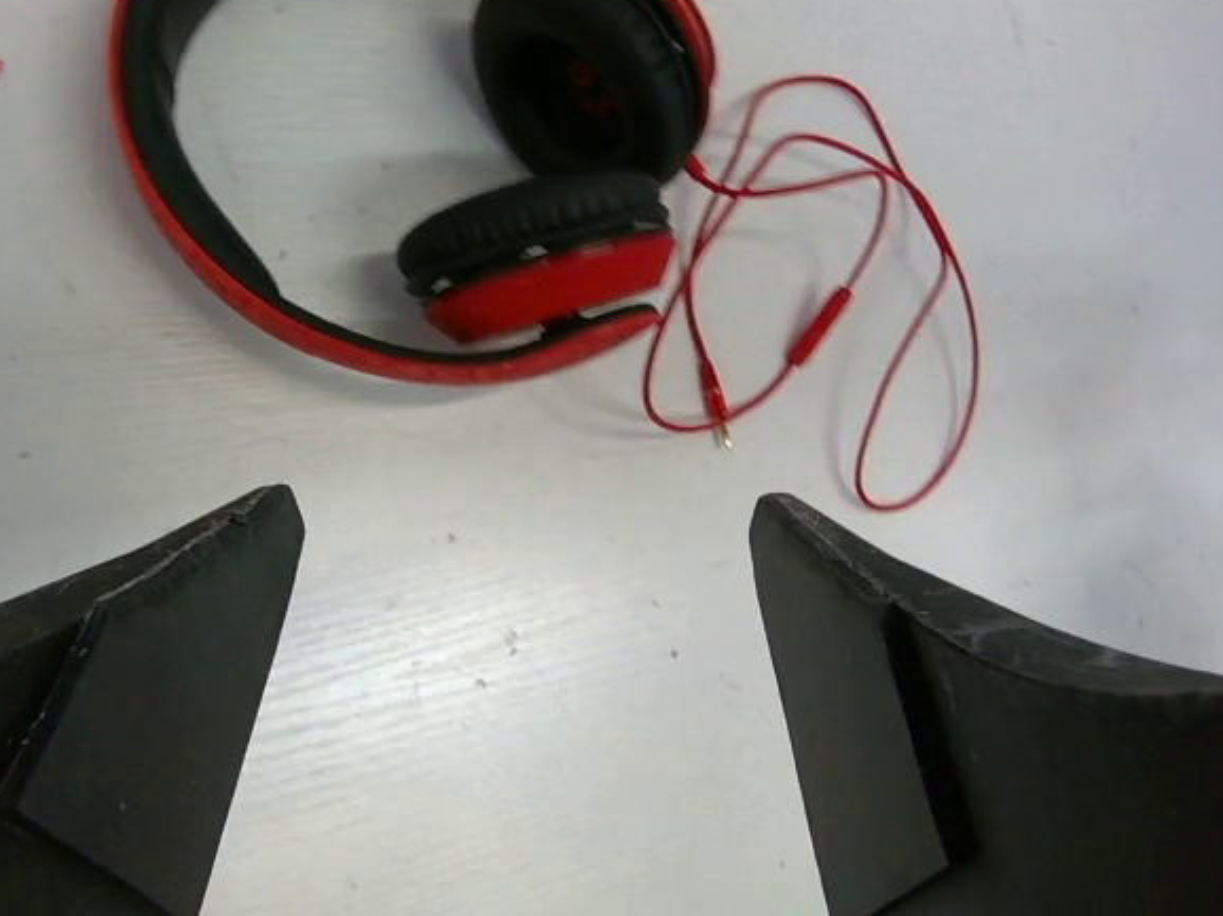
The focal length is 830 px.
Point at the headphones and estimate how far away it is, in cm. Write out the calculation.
Location: (593, 47)
Endpoints: (121, 142), (695, 142)
Apparent size = 695 - 121 = 574 px
Actual size: about 17.4 cm
Distance = focal length * actual size / apparent size = 830 * 17.4 / 574 = 25.2 cm
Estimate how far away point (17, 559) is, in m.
0.243
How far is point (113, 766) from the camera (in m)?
0.088
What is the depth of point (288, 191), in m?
0.285
